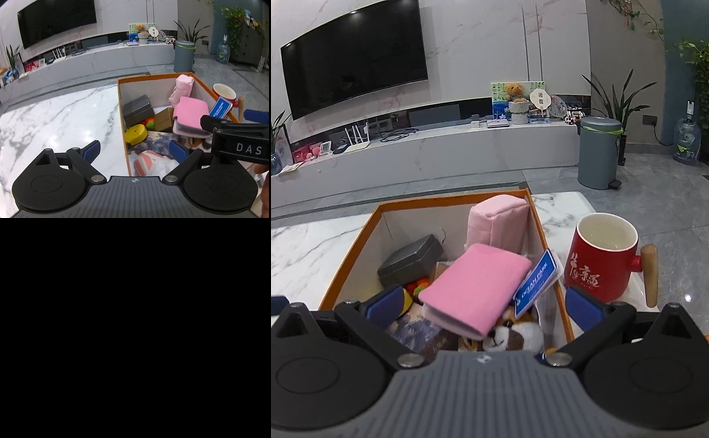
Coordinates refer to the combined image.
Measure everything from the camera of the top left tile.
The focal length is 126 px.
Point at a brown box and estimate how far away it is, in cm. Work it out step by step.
Location: (164, 120)
Edge pixels: (163, 109), (163, 131)
Apparent size = 131 - 109 = 22 px
True size ≈ 4.9 cm
Depth = focal length * true size / apparent size = 126 * 4.9 / 22 = 28.1 cm
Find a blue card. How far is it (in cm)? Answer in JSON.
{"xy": [220, 107], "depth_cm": 21.6}
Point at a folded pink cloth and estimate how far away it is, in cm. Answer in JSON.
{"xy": [190, 114], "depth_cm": 22.4}
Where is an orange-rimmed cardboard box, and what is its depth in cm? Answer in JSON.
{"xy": [151, 77], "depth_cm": 32.6}
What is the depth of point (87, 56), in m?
1.423
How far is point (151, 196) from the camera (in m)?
0.047
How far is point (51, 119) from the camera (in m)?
0.391
